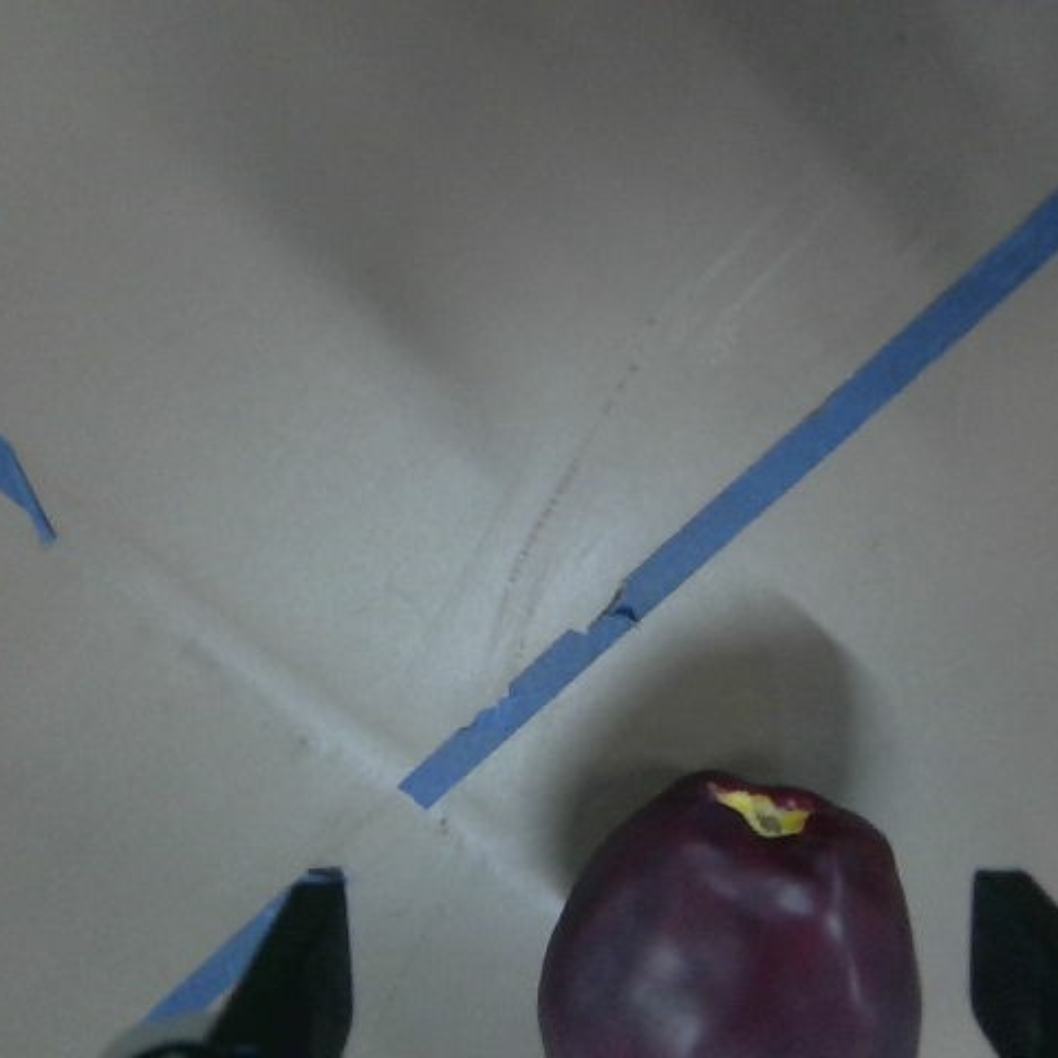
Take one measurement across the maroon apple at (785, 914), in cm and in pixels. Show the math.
Actual size ≈ 7.0 cm
Endpoints: (563, 914), (907, 914)
Size in pixels = 907 - 563 = 344 px
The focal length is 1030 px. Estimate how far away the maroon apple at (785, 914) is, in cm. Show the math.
Distance = focal length · actual size / size in pixels = 1030 · 7.0 / 344 = 21.0 cm
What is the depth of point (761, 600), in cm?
22.8
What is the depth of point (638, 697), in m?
0.236
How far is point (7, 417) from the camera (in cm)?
20.5
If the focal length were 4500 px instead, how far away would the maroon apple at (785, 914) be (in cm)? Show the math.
Distance = focal length · actual size / size in pixels = 4500 · 7.0 / 344 = 91.6 cm
